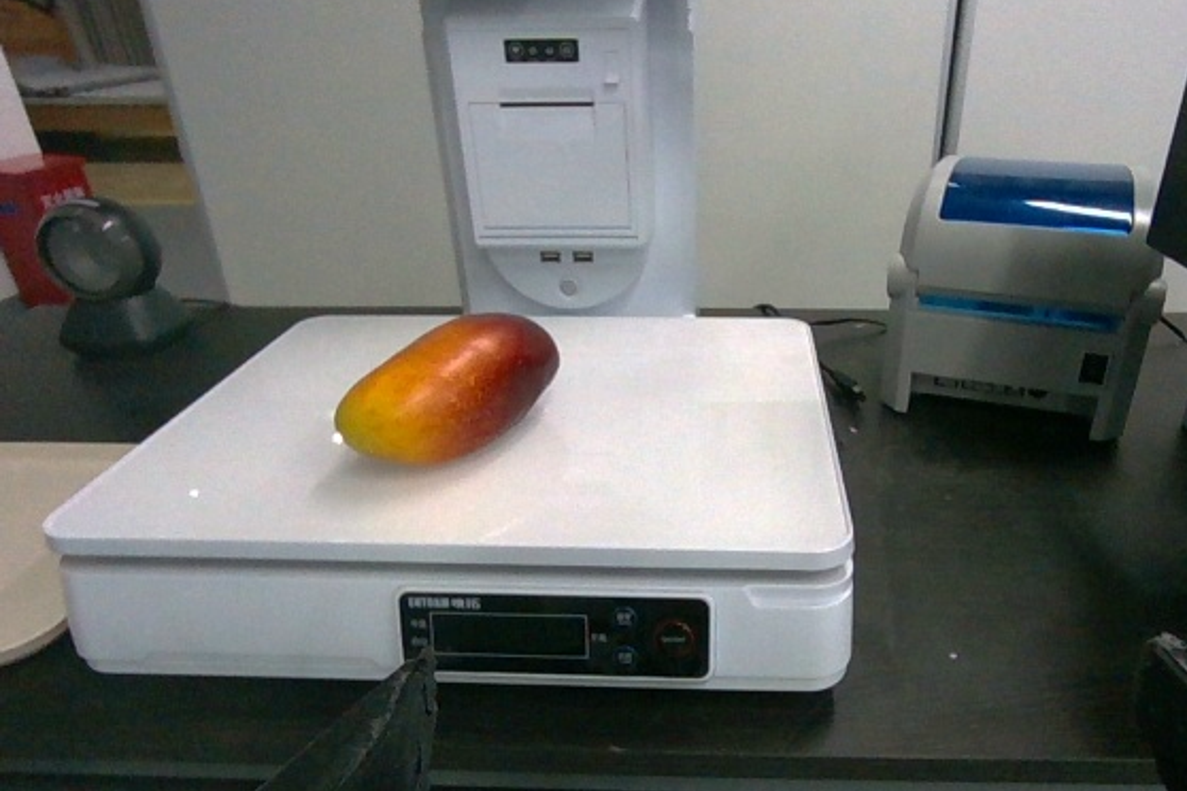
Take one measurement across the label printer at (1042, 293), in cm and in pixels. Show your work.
Real size: about 18.5 cm
Edge pixels: (887, 270), (1163, 311)
Size in the image = sqrt((1163 - 887)^2 + (311 - 270)^2) = 279 px
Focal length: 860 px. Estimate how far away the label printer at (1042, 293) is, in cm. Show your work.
Distance = focal length * real size / size in the image = 860 * 18.5 / 279 = 57.0 cm
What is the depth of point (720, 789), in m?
0.386
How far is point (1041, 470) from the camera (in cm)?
58.9
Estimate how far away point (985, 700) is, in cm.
40.0
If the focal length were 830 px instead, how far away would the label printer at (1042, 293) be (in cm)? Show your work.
Distance = focal length * real size / size in the image = 830 * 18.5 / 279 = 55.0 cm
